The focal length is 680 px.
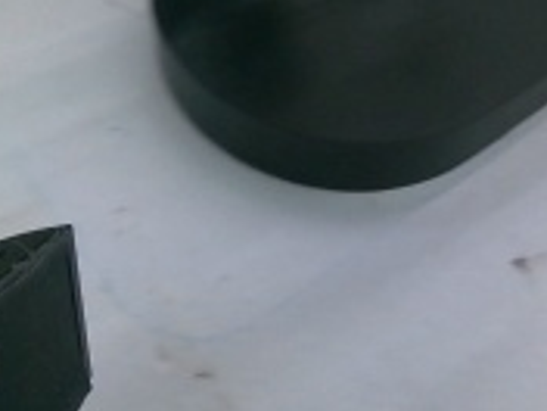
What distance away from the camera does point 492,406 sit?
0.205 m

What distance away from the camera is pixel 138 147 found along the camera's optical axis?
0.832 ft

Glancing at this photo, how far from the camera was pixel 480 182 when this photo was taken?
0.821 ft

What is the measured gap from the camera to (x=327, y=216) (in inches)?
9.46

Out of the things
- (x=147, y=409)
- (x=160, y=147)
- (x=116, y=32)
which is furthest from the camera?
(x=116, y=32)

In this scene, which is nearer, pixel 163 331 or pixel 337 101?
pixel 163 331

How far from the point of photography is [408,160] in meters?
0.232

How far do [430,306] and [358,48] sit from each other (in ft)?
0.385

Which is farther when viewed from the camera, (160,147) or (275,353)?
(160,147)

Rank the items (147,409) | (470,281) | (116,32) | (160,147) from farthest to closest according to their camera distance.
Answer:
(116,32), (160,147), (470,281), (147,409)

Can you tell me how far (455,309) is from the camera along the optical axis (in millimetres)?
222

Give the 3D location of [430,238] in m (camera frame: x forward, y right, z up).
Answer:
(0.237, 0.056, -0.012)

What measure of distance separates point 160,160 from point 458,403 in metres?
0.134

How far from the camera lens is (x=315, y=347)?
0.214m

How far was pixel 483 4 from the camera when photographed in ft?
0.986

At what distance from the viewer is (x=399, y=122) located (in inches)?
10.32

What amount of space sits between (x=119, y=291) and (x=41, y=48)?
11.3 cm

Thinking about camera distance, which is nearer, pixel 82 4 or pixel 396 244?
pixel 396 244

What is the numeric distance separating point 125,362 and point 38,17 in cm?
15.5

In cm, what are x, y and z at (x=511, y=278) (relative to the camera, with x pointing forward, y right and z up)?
(22.9, 8.3, -2.6)

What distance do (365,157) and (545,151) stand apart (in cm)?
8.3

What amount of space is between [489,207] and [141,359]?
0.133m

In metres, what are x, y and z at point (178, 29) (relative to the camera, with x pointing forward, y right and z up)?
(0.277, -0.037, 0.070)
